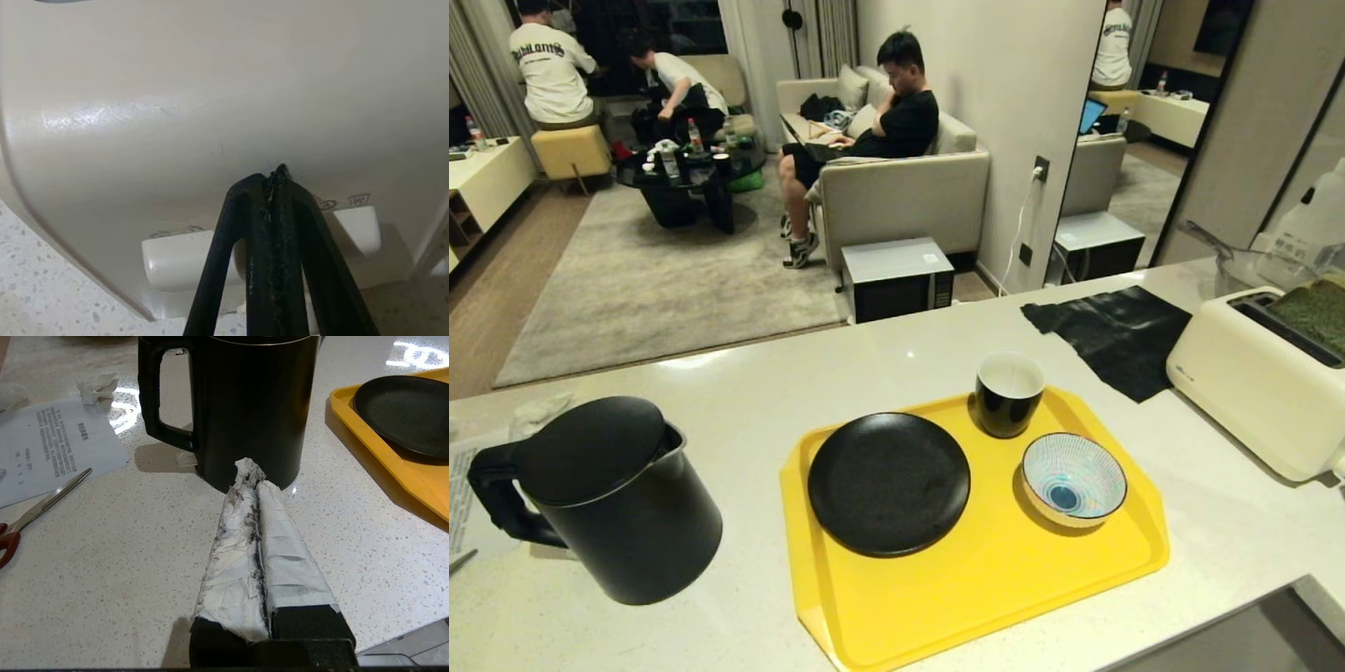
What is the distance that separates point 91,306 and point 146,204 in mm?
168

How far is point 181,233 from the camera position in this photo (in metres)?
0.137

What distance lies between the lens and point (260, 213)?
111 mm

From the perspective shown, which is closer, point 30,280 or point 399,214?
point 399,214

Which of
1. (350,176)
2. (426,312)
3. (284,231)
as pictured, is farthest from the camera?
(426,312)

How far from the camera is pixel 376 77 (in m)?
0.117

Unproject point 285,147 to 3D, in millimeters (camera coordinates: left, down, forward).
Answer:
(-13, -4, 120)

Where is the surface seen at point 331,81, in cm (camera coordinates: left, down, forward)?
(-2.2, -1.8, 11.7)

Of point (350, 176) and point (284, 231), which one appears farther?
point (350, 176)

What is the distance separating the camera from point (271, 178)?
0.124 m

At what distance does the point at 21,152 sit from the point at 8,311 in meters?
0.191

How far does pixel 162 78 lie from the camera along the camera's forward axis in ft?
0.391

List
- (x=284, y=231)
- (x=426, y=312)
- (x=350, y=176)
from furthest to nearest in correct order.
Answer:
(x=426, y=312) → (x=350, y=176) → (x=284, y=231)

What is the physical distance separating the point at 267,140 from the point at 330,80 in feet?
0.060

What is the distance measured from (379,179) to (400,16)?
37 mm

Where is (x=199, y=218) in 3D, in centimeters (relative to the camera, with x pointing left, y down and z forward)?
(0.7, 1.3, 13.5)

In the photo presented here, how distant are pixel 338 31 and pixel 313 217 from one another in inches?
1.59

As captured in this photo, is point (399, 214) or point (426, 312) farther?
point (426, 312)

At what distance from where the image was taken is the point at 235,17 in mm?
123

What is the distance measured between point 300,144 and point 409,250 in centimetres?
8.0

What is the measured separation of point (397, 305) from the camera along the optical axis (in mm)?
256

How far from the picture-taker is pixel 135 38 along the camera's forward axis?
0.405ft

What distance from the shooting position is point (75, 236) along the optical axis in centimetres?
13.8
